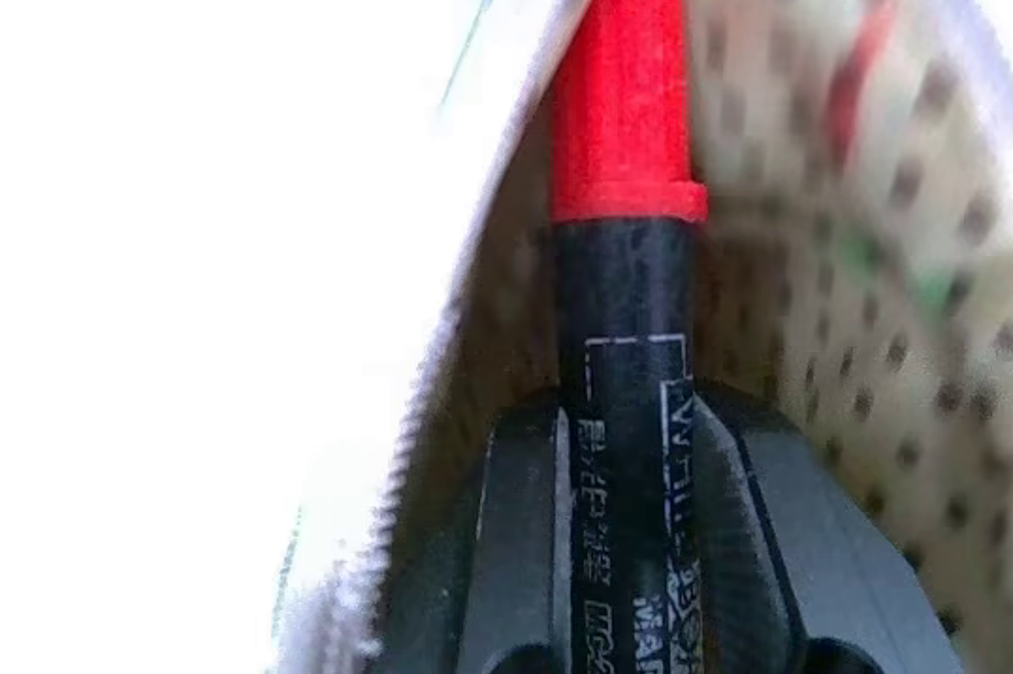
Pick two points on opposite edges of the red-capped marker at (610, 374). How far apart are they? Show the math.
Actual size ≈ 1.6 cm
Edges: (560, 374), (691, 374)
Size in pixels = 691 − 560 = 131 px
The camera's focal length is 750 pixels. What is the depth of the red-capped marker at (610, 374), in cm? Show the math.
Depth = focal length × actual size ÷ size in pixels = 750 × 1.6 ÷ 131 = 9.2 cm
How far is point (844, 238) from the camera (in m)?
0.091
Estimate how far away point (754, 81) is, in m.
0.092
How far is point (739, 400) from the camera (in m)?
0.088
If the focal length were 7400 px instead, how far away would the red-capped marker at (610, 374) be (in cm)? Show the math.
Depth = focal length × actual size ÷ size in pixels = 7400 × 1.6 ÷ 131 = 90.4 cm
